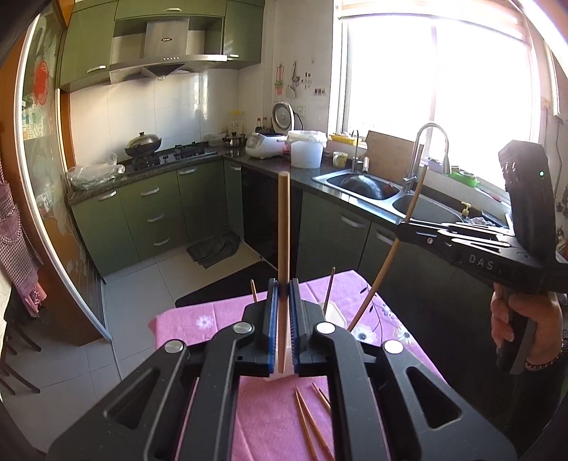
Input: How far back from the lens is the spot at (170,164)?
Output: 1.41 m
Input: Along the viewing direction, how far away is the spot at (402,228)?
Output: 0.18 m
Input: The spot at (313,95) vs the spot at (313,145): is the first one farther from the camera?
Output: yes
